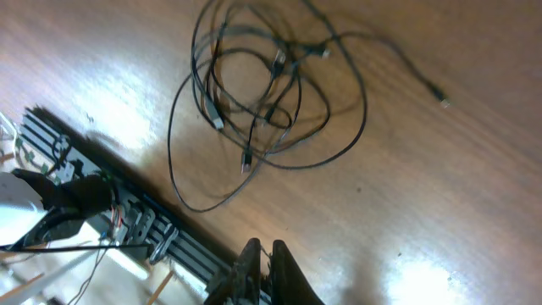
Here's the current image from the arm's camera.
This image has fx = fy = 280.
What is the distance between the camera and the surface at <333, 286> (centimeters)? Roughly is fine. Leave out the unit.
38
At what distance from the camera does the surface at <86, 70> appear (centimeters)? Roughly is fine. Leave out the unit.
44
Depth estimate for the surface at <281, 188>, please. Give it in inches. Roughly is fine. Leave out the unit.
15
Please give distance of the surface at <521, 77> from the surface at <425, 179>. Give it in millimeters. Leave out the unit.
137
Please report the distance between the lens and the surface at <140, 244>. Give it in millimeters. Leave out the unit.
432
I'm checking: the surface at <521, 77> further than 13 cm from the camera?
yes
